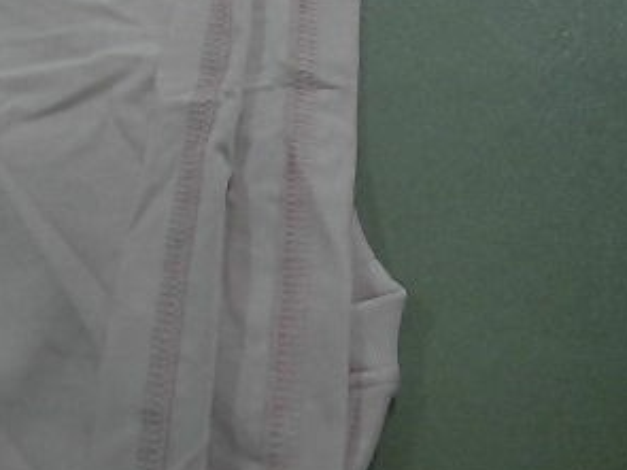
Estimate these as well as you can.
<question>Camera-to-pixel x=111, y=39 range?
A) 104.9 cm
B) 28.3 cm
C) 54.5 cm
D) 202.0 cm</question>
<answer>B</answer>
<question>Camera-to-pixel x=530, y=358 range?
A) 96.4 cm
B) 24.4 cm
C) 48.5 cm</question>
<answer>B</answer>
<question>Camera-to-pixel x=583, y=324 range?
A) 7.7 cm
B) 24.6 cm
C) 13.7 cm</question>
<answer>B</answer>
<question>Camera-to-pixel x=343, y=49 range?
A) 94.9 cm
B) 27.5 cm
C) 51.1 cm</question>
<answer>B</answer>
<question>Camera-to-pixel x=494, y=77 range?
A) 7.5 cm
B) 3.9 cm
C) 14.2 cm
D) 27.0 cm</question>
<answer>D</answer>
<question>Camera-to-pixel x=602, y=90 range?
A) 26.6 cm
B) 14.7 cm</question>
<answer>A</answer>
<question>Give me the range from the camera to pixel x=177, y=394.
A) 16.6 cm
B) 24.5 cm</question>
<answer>B</answer>
